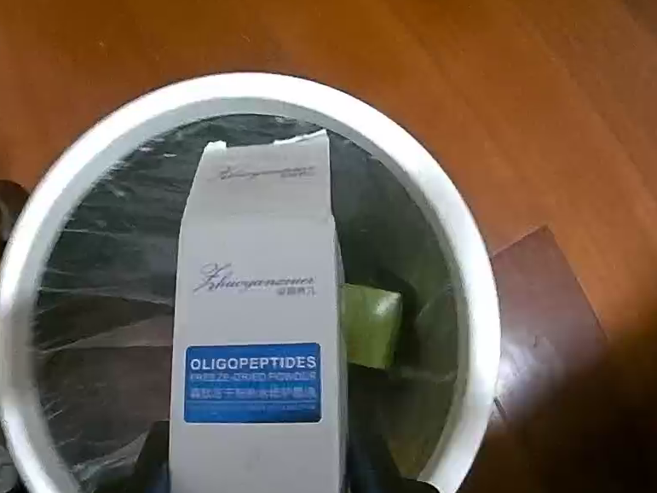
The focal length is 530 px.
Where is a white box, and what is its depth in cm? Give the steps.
Location: (256, 407)
Edge pixels: (171, 411), (344, 416)
Size in the image = sqrt((344 - 171)^2 + (416 - 411)^2) = 173 px
True size: about 3.4 cm
Distance from the camera = focal length * true size / size in the image = 530 * 3.4 / 173 = 10.4 cm
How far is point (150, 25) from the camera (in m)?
0.560
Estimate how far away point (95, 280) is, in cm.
30.4
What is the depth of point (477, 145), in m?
0.448
